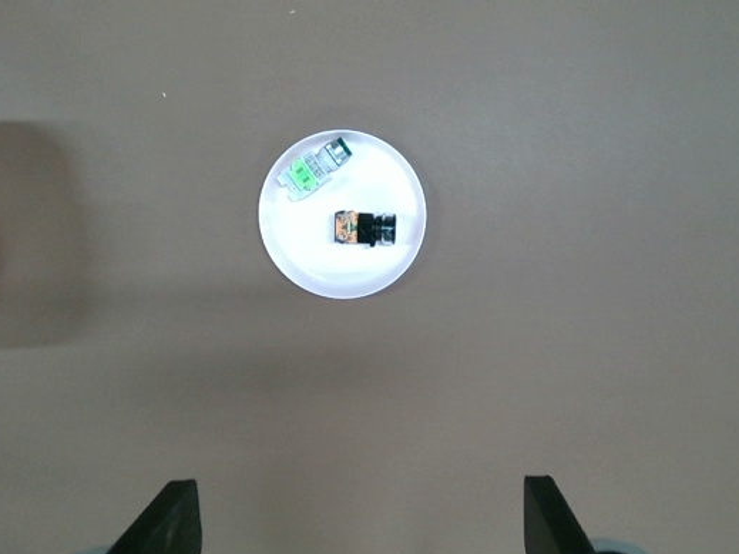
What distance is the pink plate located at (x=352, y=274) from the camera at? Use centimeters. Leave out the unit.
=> 63.1
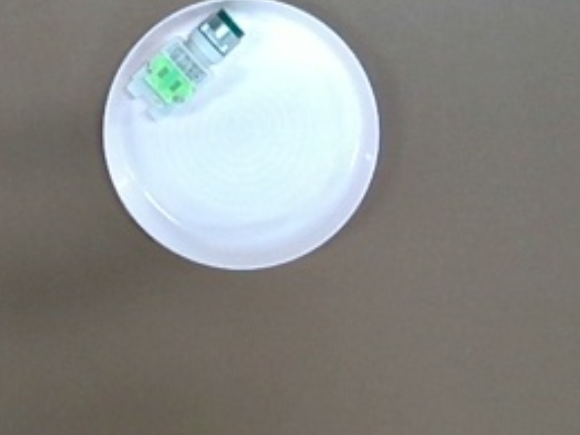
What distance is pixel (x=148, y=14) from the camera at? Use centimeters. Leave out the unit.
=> 57.2
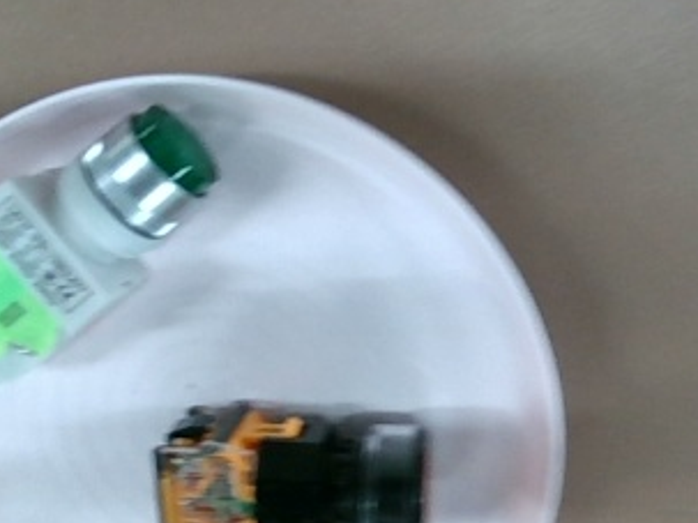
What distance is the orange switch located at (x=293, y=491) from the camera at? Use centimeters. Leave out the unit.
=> 21.4
